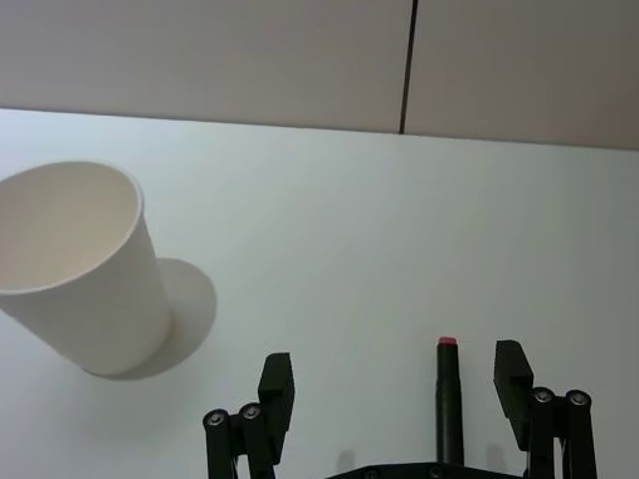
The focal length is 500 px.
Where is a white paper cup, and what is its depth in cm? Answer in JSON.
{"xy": [103, 301], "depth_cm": 24.7}
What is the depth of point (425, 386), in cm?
32.4
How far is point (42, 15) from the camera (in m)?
0.403
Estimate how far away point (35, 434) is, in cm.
28.8
